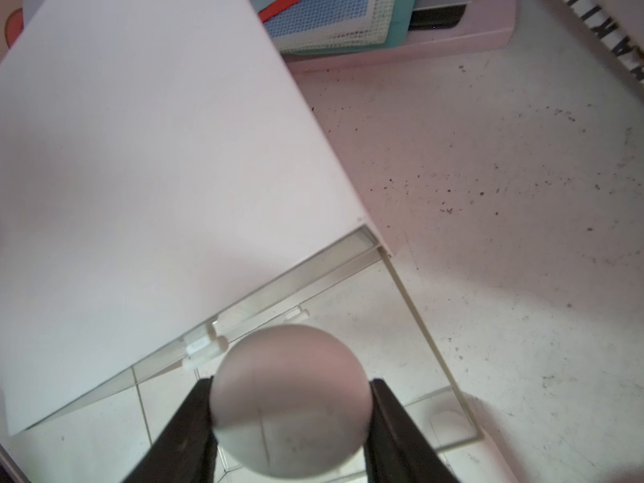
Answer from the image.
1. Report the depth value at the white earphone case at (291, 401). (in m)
0.076 m
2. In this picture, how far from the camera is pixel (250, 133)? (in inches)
3.0 in
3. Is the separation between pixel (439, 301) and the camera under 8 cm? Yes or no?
No
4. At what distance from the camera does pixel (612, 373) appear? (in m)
0.162 m
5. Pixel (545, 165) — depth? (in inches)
7.1 in
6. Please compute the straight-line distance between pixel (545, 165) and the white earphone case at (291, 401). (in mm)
197 mm
